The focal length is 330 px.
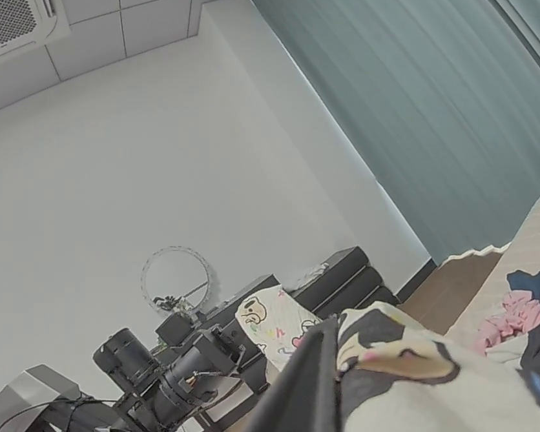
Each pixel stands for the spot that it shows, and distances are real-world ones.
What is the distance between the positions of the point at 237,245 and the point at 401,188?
130.7 cm

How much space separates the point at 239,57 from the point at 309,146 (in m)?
0.936

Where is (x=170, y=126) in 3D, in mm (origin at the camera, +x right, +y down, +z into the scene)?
(-823, -696, 2626)

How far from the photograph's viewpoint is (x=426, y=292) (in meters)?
2.274

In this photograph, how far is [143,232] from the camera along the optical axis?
2.430m

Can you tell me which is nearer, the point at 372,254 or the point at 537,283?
the point at 537,283

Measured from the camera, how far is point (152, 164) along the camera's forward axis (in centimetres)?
253.7

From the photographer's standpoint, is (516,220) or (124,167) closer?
(516,220)

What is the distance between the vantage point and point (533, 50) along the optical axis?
1063mm

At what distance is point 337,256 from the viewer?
2520 millimetres

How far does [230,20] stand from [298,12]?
2.145ft

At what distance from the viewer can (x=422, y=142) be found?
1959mm

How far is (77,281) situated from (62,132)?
1134 millimetres

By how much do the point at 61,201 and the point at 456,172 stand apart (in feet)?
9.015

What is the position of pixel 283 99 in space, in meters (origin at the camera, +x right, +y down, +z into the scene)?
(0.088, -0.910, 2.520)

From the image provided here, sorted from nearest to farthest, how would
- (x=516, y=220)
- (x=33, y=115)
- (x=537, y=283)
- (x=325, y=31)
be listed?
(x=537, y=283), (x=516, y=220), (x=325, y=31), (x=33, y=115)

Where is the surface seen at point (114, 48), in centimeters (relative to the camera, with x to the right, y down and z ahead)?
(-135.4, -131.4, 247.7)

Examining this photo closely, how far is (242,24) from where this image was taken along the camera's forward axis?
2.580 meters

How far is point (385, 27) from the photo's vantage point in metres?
1.685

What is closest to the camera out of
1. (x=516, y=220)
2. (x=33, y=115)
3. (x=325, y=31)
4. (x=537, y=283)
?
(x=537, y=283)

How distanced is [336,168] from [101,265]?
6.088 feet

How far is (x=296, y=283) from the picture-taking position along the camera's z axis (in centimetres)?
252.4

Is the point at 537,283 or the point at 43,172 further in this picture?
the point at 43,172
